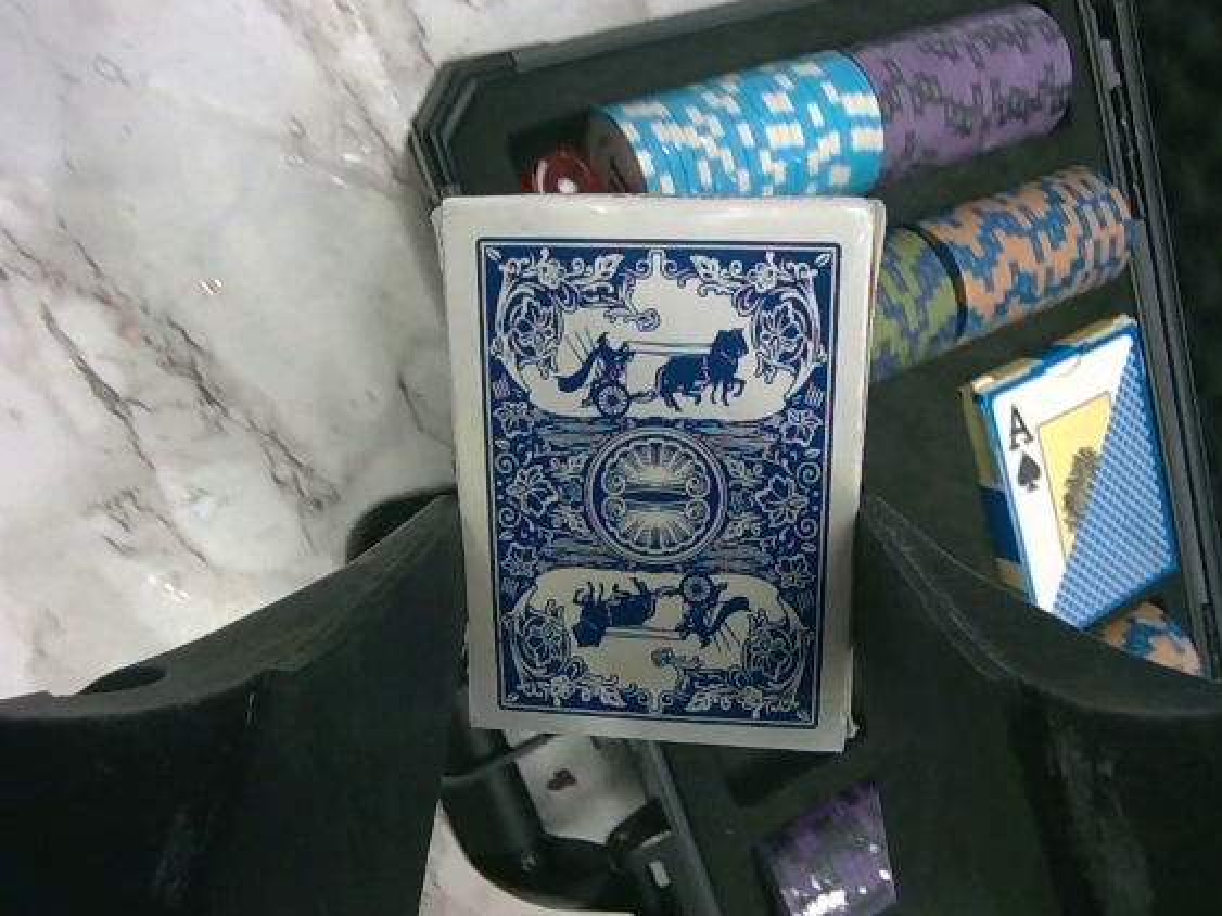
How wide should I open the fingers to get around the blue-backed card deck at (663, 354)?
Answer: 6.3 centimetres
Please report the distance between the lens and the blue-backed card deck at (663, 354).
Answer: 12.9 centimetres
